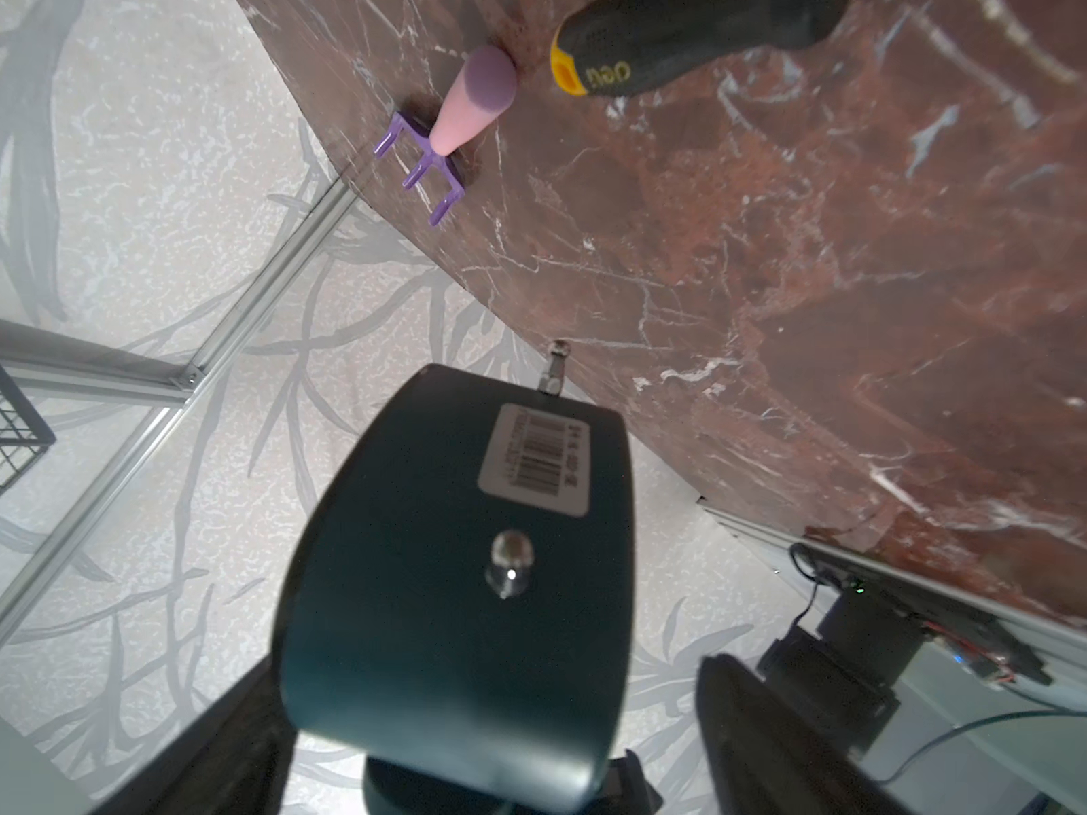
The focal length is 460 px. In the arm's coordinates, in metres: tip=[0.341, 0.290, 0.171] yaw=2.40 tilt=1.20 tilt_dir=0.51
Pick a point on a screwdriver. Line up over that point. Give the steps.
Screwdriver: pixel (626, 46)
Going straight down, the gripper lands at: (981, 32)
Error right in the picture ≈ -0.067 m
Error up in the picture ≈ -0.032 m
Picture right, in the arm's axes = (cos(yaw), sin(yaw)) = (cos(2.40), sin(2.40)) = (-0.737, 0.675)
Picture up, in the arm's axes = (-sin(yaw), cos(yaw)) = (-0.675, -0.737)
Move = error right × picture right + error up × picture up = -0.067 × (-0.737, 0.675) + (-0.032) × (-0.675, -0.737) = (0.071, -0.022) m
Target = tip + move = (0.341, 0.290) + (0.071, -0.022) = (0.412, 0.268) m
Length of the move = √(0.071² + (-0.022)²) = 0.074 m
Lined up before the move (within 0.02 m)? 0.074 ≥ 0.02, so no
